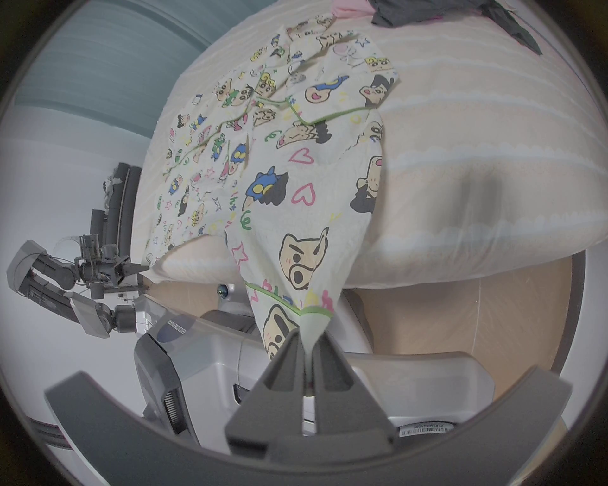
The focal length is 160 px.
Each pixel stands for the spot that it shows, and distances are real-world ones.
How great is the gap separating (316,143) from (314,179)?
49 mm

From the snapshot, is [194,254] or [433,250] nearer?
[433,250]

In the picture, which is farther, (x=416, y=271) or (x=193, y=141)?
(x=193, y=141)

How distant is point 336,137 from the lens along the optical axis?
139mm

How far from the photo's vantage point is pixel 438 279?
0.13 metres

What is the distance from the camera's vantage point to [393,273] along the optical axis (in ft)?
0.48

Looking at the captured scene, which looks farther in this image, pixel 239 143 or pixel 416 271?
pixel 239 143

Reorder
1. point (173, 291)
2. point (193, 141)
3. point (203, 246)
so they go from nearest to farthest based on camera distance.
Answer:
1. point (203, 246)
2. point (193, 141)
3. point (173, 291)

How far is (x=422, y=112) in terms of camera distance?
0.12m

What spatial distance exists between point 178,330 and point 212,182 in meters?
0.24

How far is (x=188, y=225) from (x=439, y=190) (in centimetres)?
35.3

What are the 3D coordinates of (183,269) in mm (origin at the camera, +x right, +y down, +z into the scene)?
(-245, 53, 287)

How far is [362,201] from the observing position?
0.10 metres

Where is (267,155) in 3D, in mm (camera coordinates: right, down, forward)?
(-41, -98, 170)

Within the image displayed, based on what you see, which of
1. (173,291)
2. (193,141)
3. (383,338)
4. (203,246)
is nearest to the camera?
(203,246)

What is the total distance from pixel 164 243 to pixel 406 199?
1.457 feet

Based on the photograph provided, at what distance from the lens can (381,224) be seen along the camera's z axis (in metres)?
0.13

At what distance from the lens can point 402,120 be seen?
126 mm

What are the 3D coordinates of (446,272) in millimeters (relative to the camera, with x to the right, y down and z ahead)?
(136, 28, 123)

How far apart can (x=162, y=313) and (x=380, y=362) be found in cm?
38.3

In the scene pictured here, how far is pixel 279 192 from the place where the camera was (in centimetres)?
13.7

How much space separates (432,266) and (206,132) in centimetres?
42.3

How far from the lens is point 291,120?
163mm
